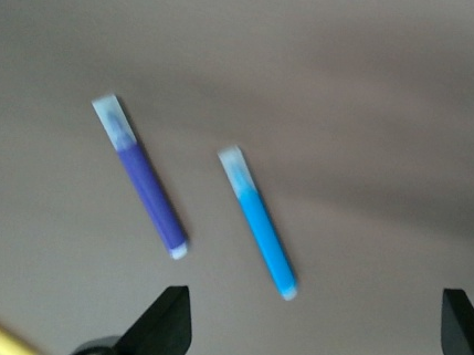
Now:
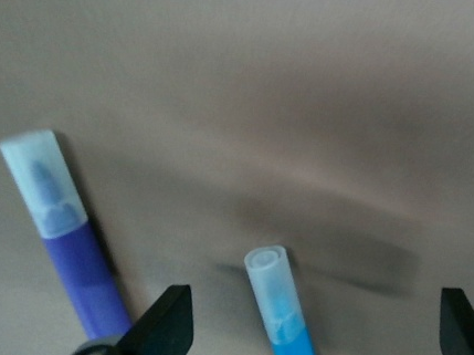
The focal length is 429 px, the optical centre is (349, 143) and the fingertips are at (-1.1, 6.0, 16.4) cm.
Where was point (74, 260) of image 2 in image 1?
[132, 162]
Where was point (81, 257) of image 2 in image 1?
[135, 160]
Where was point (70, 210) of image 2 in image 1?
[128, 137]
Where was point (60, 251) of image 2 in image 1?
[124, 157]
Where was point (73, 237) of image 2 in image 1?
[130, 150]
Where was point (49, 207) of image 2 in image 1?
[117, 135]
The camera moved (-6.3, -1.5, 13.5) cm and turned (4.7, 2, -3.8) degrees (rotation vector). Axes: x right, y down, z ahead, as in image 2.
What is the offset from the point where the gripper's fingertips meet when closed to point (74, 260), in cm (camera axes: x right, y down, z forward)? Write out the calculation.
In image 1: (132, 162)
Lens distortion: small
With the camera's turn undone = (132, 162) rotated by (-4.7, -2, 3.8) degrees = (110, 183)
Parallax in y = 183 - 260 = -77 px
Pixels from centre = 183 - 143 = 40 px
Depth = (focal length · move down - pixels from centre · move ahead) / parallax = (429 · (-1.5) - 40 · 13.5) / (-77) = (-643.5 - 540) / (-77) = -1183.5 / (-77) = 15.4 cm
Right of the camera = (x - centre x) · depth / focal length = (74 - 349) · 15.4 / 429 = -9.9 cm
Down from the camera = (y - centre y) · depth / focal length = (260 - 143) · 15.4 / 429 = 4.2 cm
From the fingertips = (right, down, depth) - fingertips = (-9.9, 4.2, 15.4) - (-1.1, 6.0, 16.4) = (-8.8, -1.8, -1.0) cm
If I closed now, would that point be between the fingertips? no
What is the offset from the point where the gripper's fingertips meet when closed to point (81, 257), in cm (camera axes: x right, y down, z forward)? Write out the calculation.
In image 1: (135, 160)
Lens distortion: small
With the camera's turn undone = (135, 160) rotated by (-4.7, -2, 3.8) degrees = (113, 181)
Parallax in y = 181 - 257 = -76 px
Pixels from centre = 181 - 143 = 38 px
Depth = (focal length · move down - pixels from centre · move ahead) / parallax = (429 · (-1.5) - 38 · 13.5) / (-76) = (-643.5 - 513) / (-76) = -1156.5 / (-76) = 15.2 cm
Right of the camera = (x - centre x) · depth / focal length = (81 - 349) · 15.2 / 429 = -9.5 cm
Down from the camera = (y - centre y) · depth / focal length = (257 - 143) · 15.2 / 429 = 4.0 cm
From the fingertips = (right, down, depth) - fingertips = (-9.5, 4.0, 15.2) - (-1.1, 6.0, 16.4) = (-8.4, -2.0, -1.2) cm
If I closed now, would that point be between the fingertips? no
